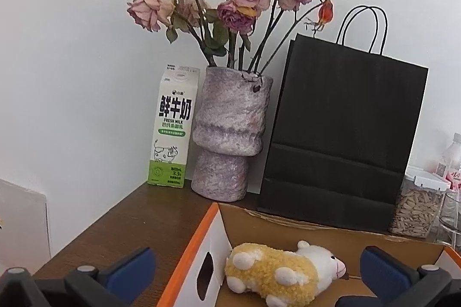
Which one is deeper in the image, the sheep plush at x=288, y=279 or the frosted plastic container at x=422, y=191? Answer in JSON. Answer: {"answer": "frosted plastic container"}
What is the true length of the box at x=175, y=102, not its size in pixels? Report lengths in millimetres. Answer in JSON. Answer: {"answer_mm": 232}
